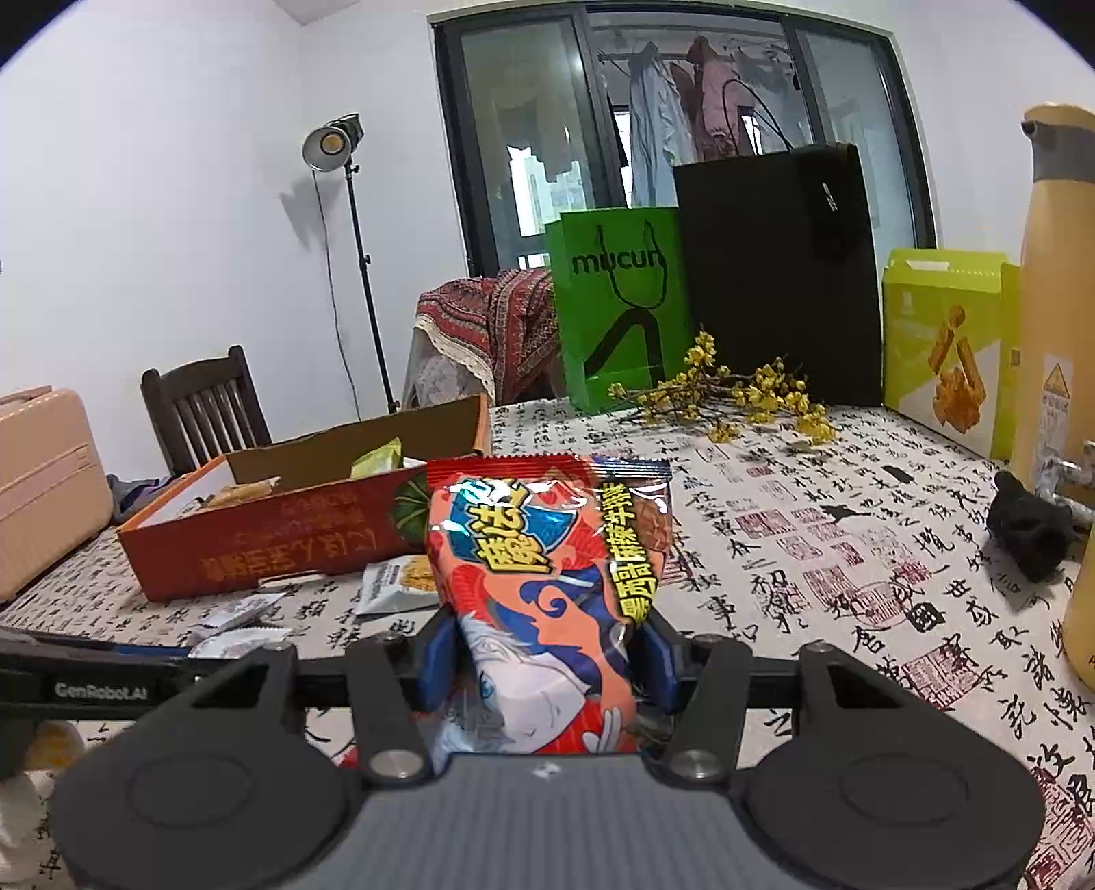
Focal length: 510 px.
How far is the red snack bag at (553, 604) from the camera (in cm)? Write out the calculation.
Physical size ≈ 5.0 cm
Edge pixels: (452, 604), (649, 604)
Size in the image = 649 − 452 = 197 px
Depth = focal length × physical size / size in the image = 510 × 5.0 / 197 = 12.9 cm
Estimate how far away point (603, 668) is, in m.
0.110
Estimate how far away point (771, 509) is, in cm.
33.7
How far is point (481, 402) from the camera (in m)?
0.480
